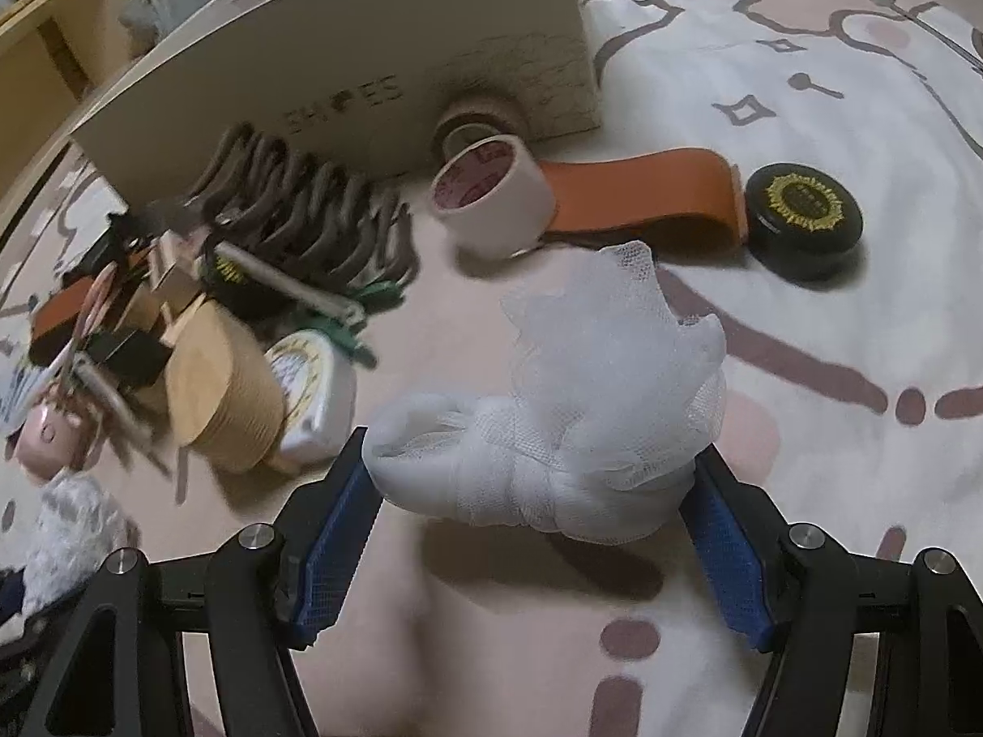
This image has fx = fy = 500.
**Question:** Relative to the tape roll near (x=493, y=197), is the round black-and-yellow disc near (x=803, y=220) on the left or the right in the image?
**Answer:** right

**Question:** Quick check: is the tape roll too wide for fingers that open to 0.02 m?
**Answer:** yes

